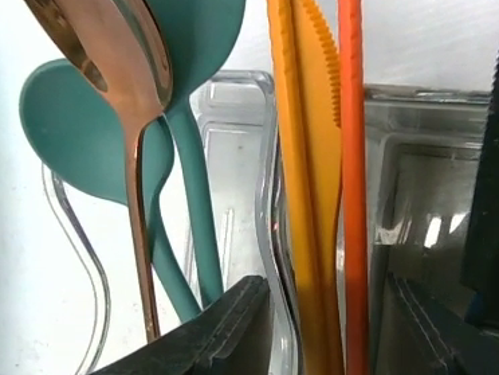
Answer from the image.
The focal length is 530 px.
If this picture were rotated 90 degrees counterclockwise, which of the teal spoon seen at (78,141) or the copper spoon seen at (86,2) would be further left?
the copper spoon
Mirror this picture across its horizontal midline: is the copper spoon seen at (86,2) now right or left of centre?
left
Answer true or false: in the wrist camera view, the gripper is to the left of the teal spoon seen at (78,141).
false
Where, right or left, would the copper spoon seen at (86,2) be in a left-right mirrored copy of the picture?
right
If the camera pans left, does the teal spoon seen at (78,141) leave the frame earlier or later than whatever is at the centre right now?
later
